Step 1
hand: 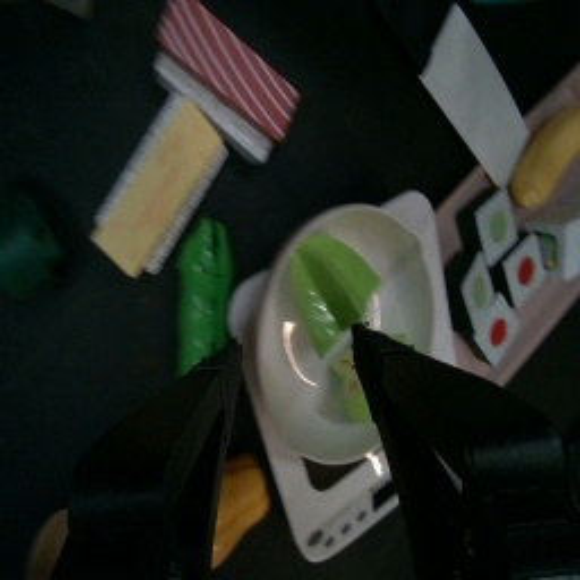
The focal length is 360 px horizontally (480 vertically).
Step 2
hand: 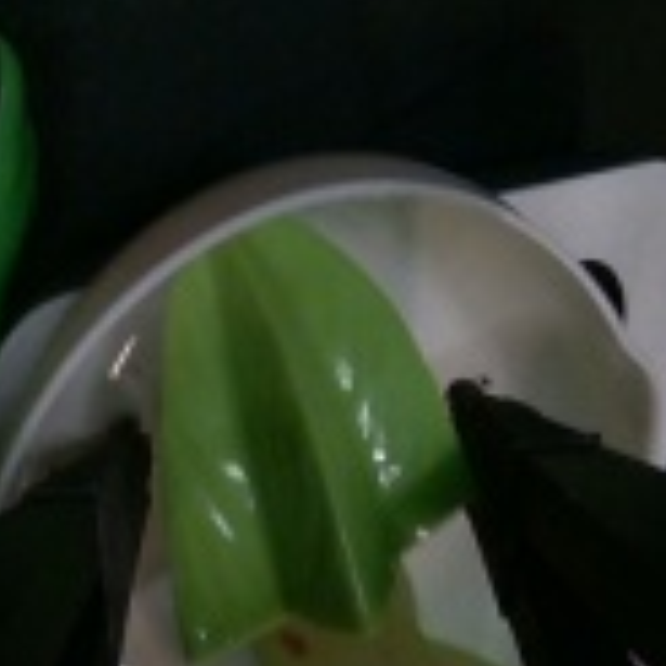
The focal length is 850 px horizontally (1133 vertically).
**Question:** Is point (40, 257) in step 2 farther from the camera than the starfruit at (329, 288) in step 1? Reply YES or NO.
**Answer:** NO

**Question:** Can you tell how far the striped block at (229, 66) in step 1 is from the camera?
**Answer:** 193 millimetres

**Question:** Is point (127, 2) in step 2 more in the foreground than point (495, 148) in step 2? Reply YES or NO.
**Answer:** YES

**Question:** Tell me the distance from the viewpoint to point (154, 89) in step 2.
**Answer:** 162 millimetres

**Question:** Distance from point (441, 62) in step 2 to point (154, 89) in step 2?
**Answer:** 62 millimetres

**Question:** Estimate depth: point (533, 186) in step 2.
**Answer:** 167 millimetres

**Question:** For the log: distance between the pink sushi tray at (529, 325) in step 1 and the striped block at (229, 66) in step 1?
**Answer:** 314 millimetres

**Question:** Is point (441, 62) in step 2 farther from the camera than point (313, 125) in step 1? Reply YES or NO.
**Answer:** NO

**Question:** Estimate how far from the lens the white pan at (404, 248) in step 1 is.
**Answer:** 215 millimetres

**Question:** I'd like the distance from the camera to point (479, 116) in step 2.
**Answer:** 191 millimetres

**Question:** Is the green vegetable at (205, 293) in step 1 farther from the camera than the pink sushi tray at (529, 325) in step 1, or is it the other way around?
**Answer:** the pink sushi tray

